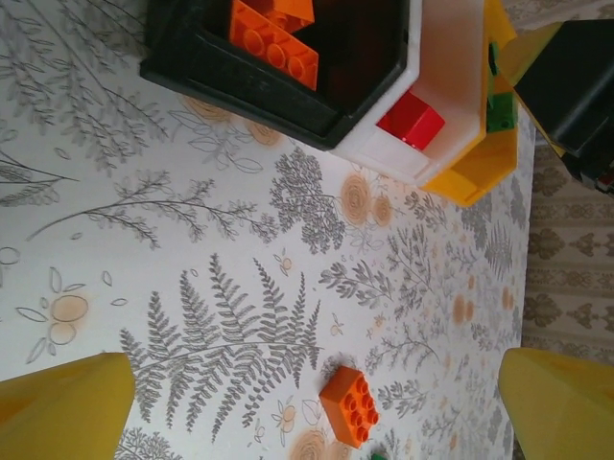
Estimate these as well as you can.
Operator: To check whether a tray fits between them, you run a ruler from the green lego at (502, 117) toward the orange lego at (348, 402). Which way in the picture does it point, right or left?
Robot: left
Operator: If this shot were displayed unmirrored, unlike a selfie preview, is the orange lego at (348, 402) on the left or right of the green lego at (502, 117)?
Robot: left
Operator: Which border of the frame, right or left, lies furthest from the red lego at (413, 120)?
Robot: left
